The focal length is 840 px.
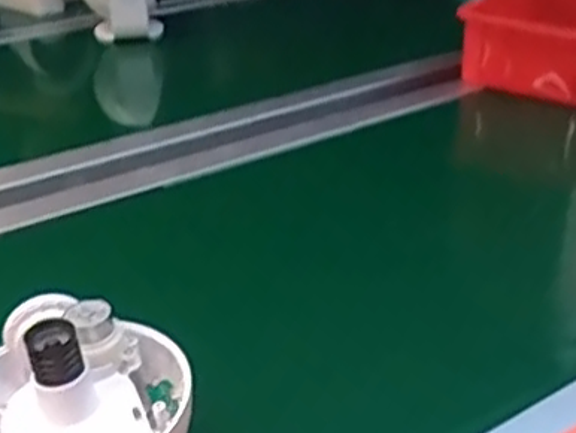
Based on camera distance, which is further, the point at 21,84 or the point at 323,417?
the point at 21,84

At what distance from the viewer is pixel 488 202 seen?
3.633 feet

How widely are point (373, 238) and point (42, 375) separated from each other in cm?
73.8

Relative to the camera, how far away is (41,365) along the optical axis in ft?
1.29

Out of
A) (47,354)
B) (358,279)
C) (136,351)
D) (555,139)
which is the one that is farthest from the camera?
(358,279)

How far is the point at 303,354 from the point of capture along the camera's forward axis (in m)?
1.18

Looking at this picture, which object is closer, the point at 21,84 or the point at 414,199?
the point at 414,199

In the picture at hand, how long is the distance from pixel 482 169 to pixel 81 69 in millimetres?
720

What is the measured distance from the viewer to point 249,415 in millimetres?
1181

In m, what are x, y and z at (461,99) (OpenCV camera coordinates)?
(0.205, -0.138, 0.992)

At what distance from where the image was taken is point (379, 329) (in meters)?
1.20

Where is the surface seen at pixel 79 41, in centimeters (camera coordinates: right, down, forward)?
(-33.1, -27.9, 136.7)

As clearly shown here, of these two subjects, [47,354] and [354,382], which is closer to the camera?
[47,354]

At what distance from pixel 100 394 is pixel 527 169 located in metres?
0.76

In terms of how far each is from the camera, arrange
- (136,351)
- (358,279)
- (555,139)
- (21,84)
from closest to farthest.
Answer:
1. (136,351)
2. (555,139)
3. (358,279)
4. (21,84)

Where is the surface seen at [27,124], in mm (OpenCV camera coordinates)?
(-458, -161, 1510)

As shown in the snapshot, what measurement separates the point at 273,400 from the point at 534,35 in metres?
0.61

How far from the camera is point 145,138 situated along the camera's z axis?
0.92 metres

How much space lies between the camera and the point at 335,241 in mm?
1084

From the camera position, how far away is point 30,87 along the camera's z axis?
1.47 metres

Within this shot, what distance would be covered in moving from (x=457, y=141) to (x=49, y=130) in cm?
79.8

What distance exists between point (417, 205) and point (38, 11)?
0.67m

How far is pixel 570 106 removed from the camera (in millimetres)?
926
